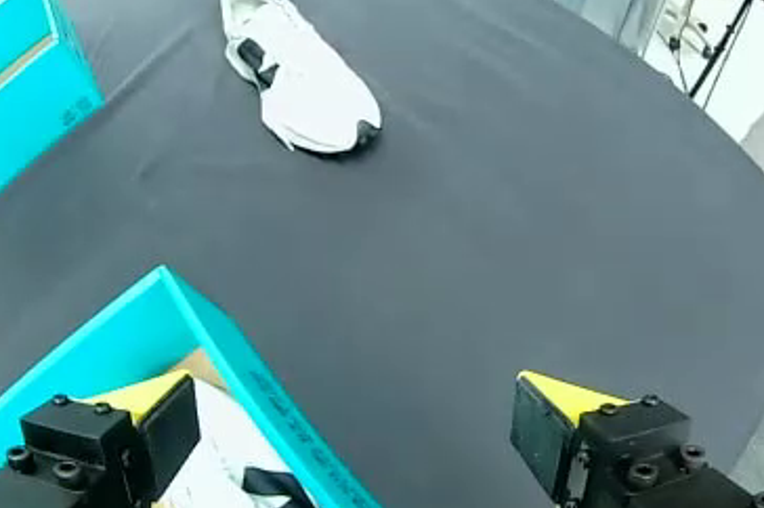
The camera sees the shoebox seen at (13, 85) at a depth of 44.0 cm.
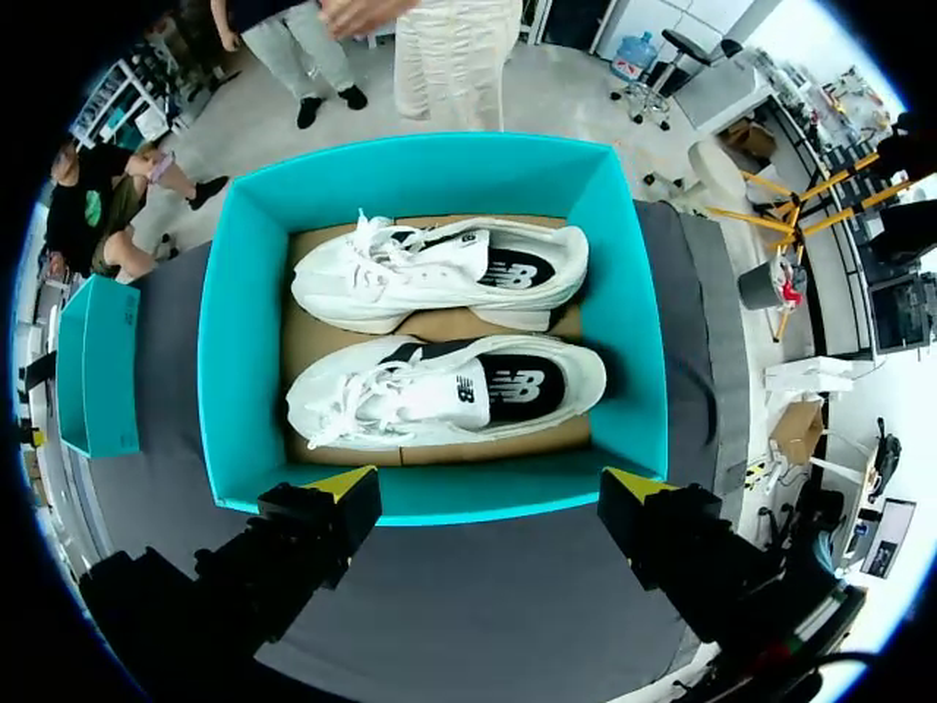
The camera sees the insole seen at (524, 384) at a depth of 28.0 cm.
